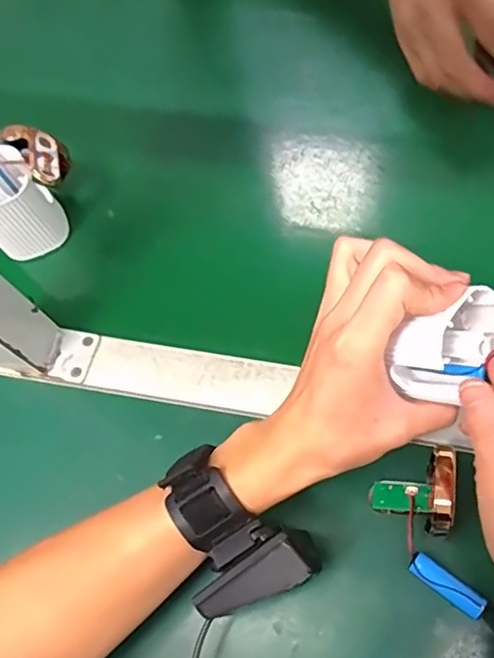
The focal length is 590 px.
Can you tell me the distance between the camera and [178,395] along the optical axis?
436 mm

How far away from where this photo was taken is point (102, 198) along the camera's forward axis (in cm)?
54.0

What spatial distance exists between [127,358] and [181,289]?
139 mm

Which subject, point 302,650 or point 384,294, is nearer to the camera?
point 384,294

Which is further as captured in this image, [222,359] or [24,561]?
[222,359]

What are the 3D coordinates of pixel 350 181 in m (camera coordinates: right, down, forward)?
(0.089, -0.119, 0.499)

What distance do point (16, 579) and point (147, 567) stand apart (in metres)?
0.069

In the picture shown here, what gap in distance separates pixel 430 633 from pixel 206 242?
0.392 m

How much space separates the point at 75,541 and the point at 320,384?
0.160 meters

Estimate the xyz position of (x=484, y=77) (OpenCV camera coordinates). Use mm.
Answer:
(186, -192, 458)

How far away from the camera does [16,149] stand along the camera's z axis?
496mm

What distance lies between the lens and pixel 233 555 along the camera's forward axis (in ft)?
1.043

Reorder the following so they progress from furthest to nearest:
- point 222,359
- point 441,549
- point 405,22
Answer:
point 405,22 > point 222,359 > point 441,549

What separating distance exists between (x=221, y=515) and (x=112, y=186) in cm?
32.9

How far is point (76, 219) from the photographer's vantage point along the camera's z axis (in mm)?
539

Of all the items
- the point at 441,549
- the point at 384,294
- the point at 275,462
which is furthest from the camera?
the point at 441,549

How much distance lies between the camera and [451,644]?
0.322m

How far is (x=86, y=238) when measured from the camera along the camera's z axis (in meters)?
0.541

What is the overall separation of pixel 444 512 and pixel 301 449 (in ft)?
0.300

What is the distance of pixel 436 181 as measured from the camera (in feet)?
1.694

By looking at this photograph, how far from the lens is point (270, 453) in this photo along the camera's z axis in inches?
12.19

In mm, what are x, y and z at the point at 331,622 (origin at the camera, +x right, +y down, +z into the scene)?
(52, 184, 344)

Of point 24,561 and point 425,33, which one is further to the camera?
point 425,33
